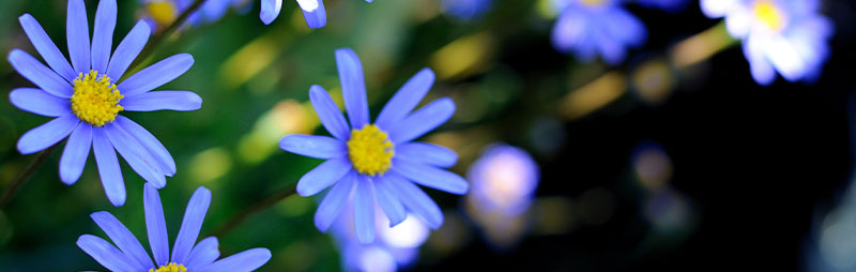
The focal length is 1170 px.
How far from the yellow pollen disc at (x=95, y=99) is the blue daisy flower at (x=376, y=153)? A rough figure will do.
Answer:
5 cm
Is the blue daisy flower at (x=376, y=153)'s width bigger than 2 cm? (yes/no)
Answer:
yes
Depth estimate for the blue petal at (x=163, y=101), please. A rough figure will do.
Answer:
19 cm
